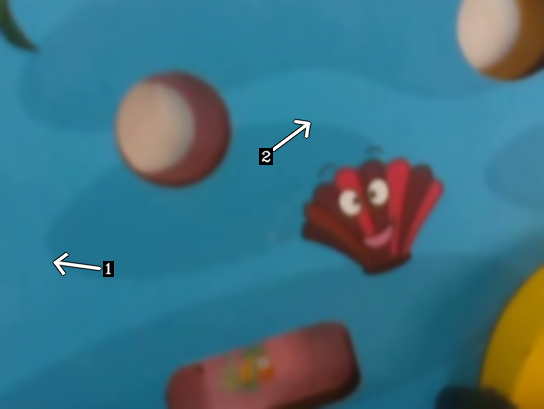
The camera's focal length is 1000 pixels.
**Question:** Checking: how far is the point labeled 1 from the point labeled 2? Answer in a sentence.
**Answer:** The distance is about 0.032 meters.

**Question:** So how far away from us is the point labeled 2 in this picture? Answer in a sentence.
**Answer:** I'd estimate 0.112 meters.

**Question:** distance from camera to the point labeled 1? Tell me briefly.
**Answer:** Roughly 0.111 meters.

